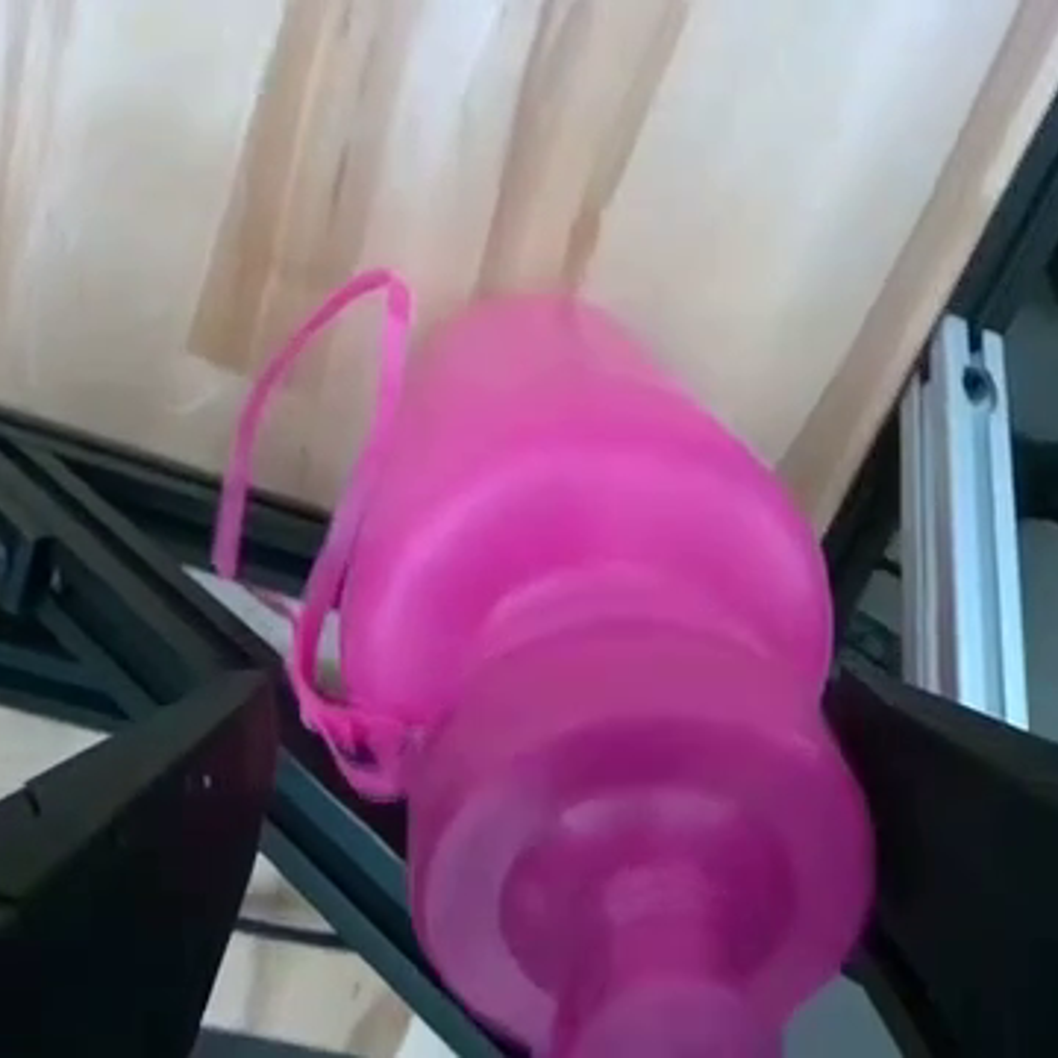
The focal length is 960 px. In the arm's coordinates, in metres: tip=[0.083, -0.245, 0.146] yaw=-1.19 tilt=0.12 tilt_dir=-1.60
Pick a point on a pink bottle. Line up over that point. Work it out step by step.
Pink bottle: pixel (612, 739)
Where the gripper would land: (560, 703)
Gap right in the image ≈ 0.000 m
Gap up in the image ≈ 0.011 m, after correcting for the viewing angle (in raw pixels, the point is below the landing spot)
Image right, in the arm's axes = (cos(yaw), sin(yaw)) = (cos(-1.19), sin(-1.19)) = (0.372, -0.928)
Image up, in the arm's axes = (-sin(yaw), cos(yaw)) = (0.928, 0.372)
Move = gap right × image right + gap up × image up = 0.000 × (0.372, -0.928) + 0.011 × (0.928, 0.372) = (0.010, 0.004) m
Target = tip + move = (0.083, -0.245) + (0.010, 0.004) = (0.093, -0.241) m
Distance to move = √(0.010² + 0.004²) = 0.011 m
Lined up before moving (within 0.02 m)? 0.011 < 0.02, so yes
